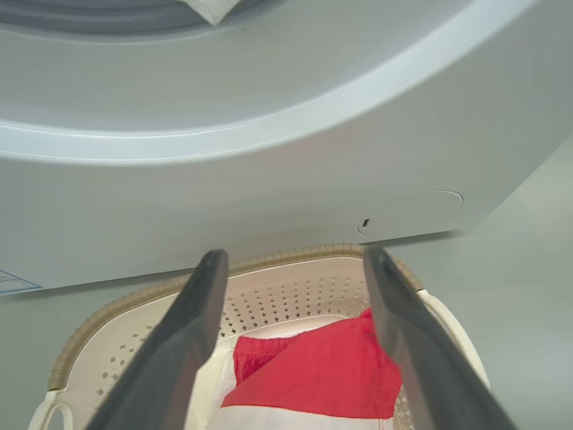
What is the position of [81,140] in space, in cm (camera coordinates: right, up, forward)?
(-12.0, 4.3, 20.1)

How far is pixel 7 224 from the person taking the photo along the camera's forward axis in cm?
24.8

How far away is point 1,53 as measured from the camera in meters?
0.154

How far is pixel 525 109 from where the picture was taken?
8.79 inches

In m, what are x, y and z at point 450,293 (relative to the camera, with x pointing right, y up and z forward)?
(0.181, -0.088, 0.384)

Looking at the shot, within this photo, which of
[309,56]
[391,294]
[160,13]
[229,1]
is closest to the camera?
[391,294]

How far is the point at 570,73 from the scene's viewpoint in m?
0.197

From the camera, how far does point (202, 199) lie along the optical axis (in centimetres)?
26.0

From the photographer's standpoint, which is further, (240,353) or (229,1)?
(240,353)

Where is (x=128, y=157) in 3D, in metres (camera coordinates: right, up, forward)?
(-0.095, 0.034, 0.208)

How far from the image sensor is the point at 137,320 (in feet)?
0.868

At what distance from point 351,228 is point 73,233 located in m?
0.251

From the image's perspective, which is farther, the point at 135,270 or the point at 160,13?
the point at 135,270

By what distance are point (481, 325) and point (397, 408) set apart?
145mm

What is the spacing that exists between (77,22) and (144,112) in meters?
0.060

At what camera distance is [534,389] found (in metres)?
0.338

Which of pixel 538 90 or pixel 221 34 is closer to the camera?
pixel 221 34

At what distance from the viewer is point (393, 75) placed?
19.0 centimetres

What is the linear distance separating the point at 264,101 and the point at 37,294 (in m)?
0.361

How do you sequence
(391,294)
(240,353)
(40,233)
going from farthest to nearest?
(240,353) → (40,233) → (391,294)

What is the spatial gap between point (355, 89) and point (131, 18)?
0.121m

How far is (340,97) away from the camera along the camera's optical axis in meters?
0.202

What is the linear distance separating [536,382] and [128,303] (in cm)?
38.8
